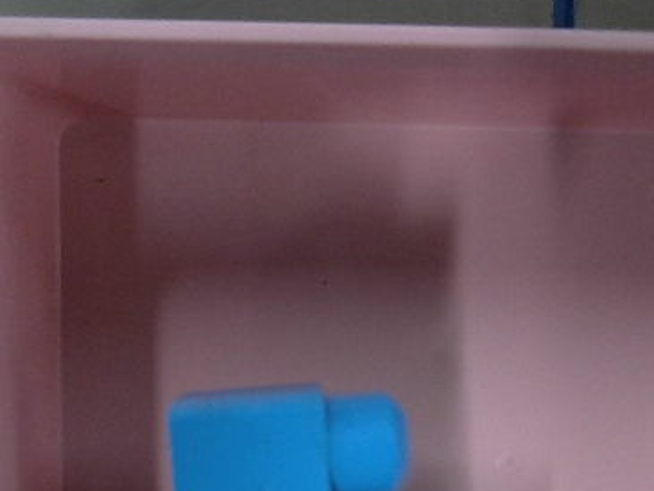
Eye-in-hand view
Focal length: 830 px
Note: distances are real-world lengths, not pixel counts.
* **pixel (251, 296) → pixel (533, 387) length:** 10.2 centimeters
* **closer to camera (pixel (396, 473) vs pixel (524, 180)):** pixel (396, 473)
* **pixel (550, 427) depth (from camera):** 29.2 centimeters
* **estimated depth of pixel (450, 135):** 28.2 centimeters
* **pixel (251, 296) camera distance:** 27.9 centimeters
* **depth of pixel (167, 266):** 27.5 centimeters
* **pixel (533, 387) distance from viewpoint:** 29.0 centimeters
